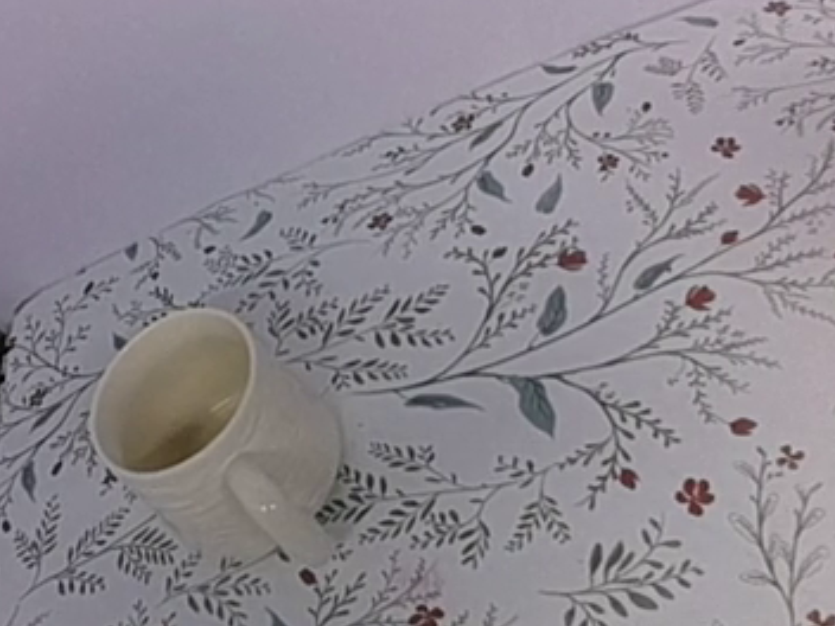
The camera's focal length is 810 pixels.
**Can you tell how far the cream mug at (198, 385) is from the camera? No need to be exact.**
Approximately 41 centimetres.

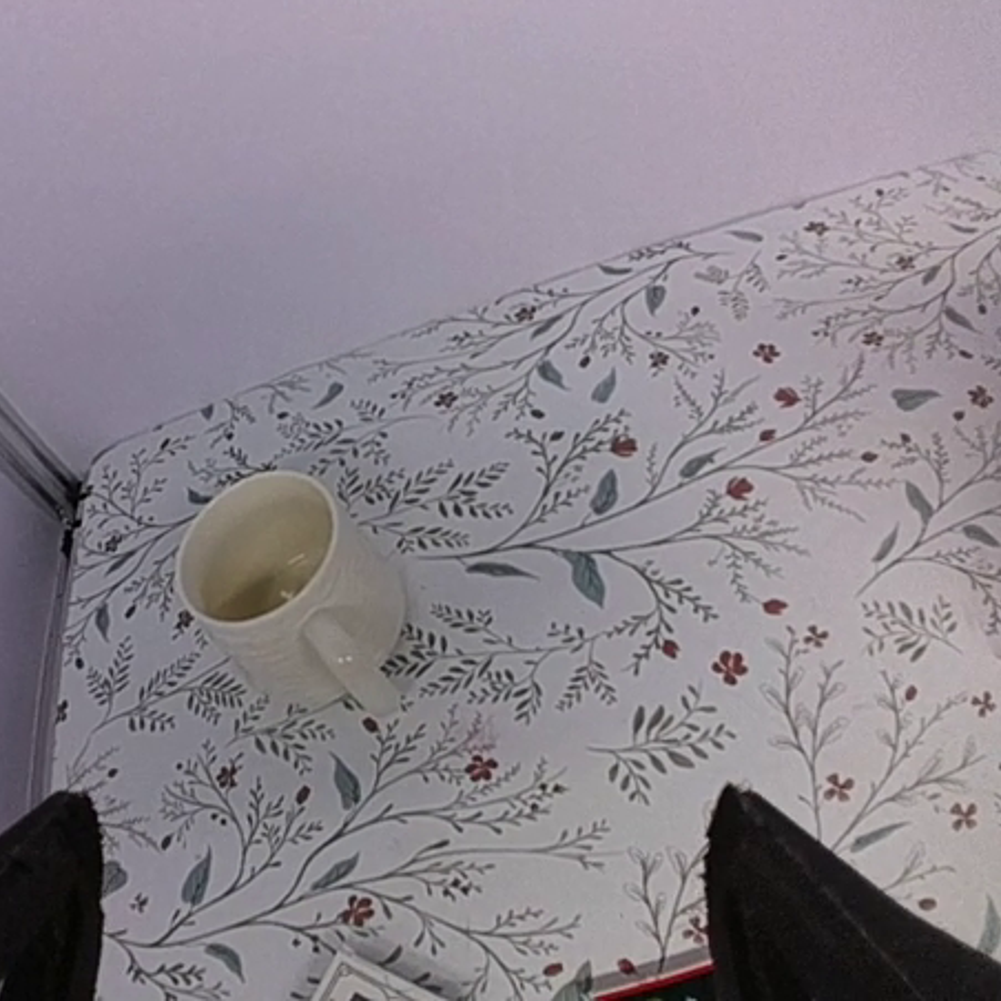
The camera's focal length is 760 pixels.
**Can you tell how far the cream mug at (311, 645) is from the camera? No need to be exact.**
Approximately 35 centimetres.

